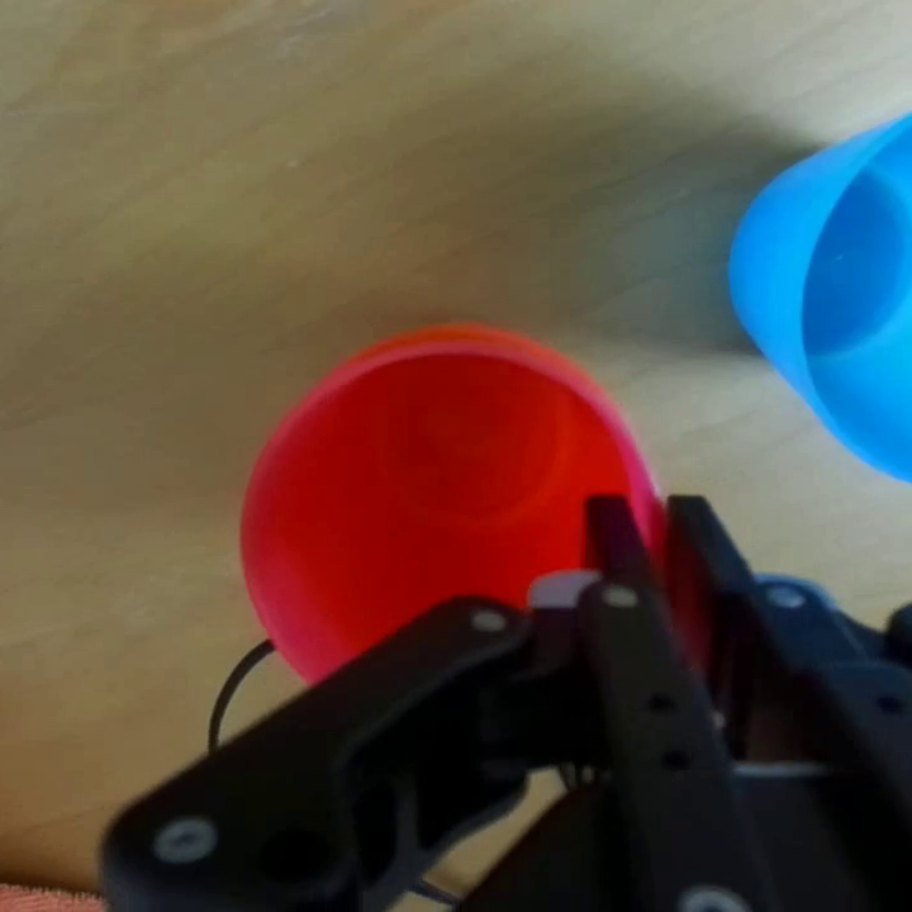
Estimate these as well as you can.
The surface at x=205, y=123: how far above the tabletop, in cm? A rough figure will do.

~0 centimeters.

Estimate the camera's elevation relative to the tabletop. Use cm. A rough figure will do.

~26 centimeters.

